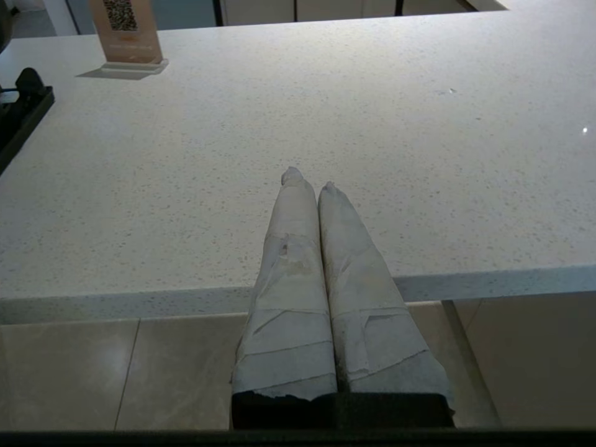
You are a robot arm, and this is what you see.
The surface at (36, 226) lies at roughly 38.5 cm from the camera.
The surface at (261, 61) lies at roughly 64.0 cm from the camera.
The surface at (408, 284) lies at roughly 35.4 cm from the camera.
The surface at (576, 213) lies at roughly 40.0 cm from the camera.
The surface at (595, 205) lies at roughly 40.6 cm from the camera.
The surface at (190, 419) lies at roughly 106.9 cm from the camera.
